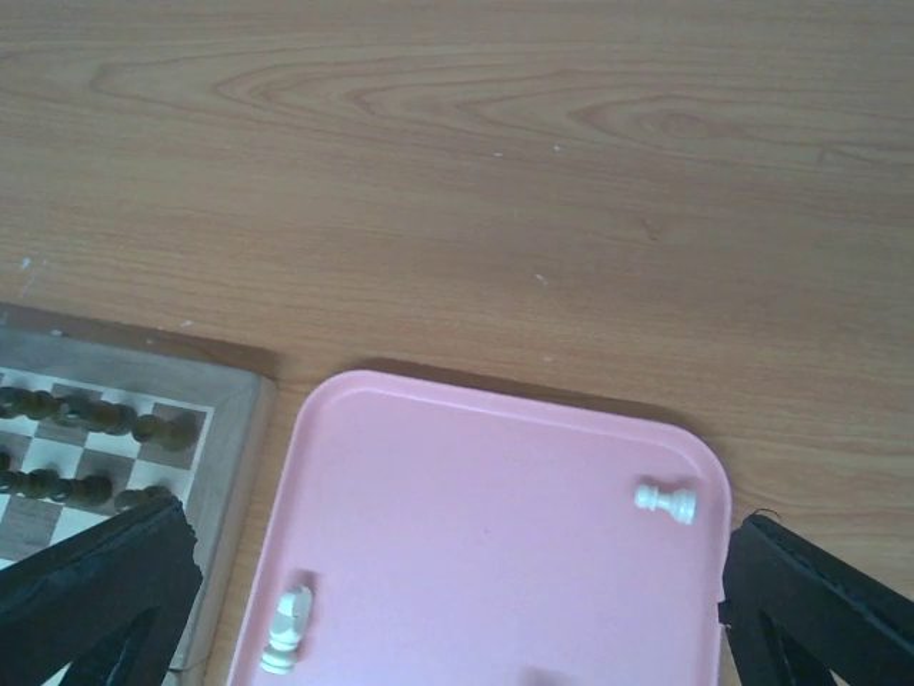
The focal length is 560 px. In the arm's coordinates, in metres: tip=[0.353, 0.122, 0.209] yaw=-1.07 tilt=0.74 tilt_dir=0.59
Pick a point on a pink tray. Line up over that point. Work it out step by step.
Pink tray: pixel (464, 532)
Where the gripper would land: (498, 518)
Gap right in the picture ≈ -0.016 m
Gap up in the picture ≈ -0.007 m
Picture right, in the arm's axes = (cos(yaw), sin(yaw)) = (cos(-1.07), sin(-1.07)) = (0.480, -0.877)
Picture up, in the arm's axes = (-sin(yaw), cos(yaw)) = (0.877, 0.480)
Move = gap right * picture right + gap up * picture up = -0.016 * (0.480, -0.877) + (-0.007) * (0.877, 0.480) = (-0.014, 0.011) m
Goal = tip + move = (0.353, 0.122) + (-0.014, 0.011) = (0.339, 0.133) m
Distance to move = sqrt((-0.014)^2 + 0.011^2) = 0.018 m
Lined up to begin with (within 0.02 m)? 0.018 < 0.02, so yes
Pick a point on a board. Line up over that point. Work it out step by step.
Board: pixel (226, 400)
Where the gripper would land: (498, 518)
Gap right in the picture ≈ -0.139 m
Gap up in the picture ≈ 0.057 m
Picture right, in the arm's axes = (cos(yaw), sin(yaw)) = (cos(-1.07), sin(-1.07)) = (0.480, -0.877)
Picture up, in the arm's axes = (-sin(yaw), cos(yaw)) = (0.877, 0.480)
Move = gap right * picture right + gap up * picture up = -0.139 * (0.480, -0.877) + 0.057 * (0.877, 0.480) = (-0.017, 0.149) m
Goal = tip + move = (0.353, 0.122) + (-0.017, 0.149) = (0.336, 0.271) m
Distance to move = sqrt((-0.017)^2 + 0.149^2) = 0.150 m
Lined up to begin with (within 0.02 m)? 0.150 >= 0.02, so no
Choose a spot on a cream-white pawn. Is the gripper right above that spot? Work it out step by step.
Cream-white pawn: pixel (680, 503)
Where the gripper would land: (498, 518)
Gap right in the picture ≈ 0.088 m
Gap up in the picture ≈ 0.008 m
Picture right, in the arm's axes = (cos(yaw), sin(yaw)) = (cos(-1.07), sin(-1.07)) = (0.480, -0.877)
Picture up, in the arm's axes = (-sin(yaw), cos(yaw)) = (0.877, 0.480)
Move = gap right * picture right + gap up * picture up = 0.088 * (0.480, -0.877) + 0.008 * (0.877, 0.480) = (0.049, -0.073) m
Goal = tip + move = (0.353, 0.122) + (0.049, -0.073) = (0.402, 0.049) m
Distance to move = sqrt(0.049^2 + (-0.073)^2) = 0.088 m
Lined up (within 0.02 m)? 0.088 >= 0.02, so no
